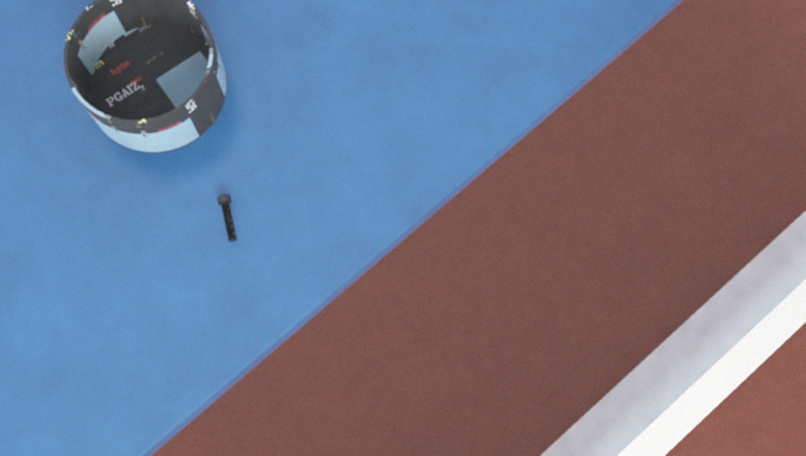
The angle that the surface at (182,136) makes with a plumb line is 0 deg.
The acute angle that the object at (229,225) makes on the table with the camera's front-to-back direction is 13 deg.
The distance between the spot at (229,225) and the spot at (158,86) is 15.3 cm.
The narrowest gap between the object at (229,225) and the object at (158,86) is 6.1 cm.
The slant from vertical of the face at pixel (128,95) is 90 deg.
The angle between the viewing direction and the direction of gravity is 15 deg.
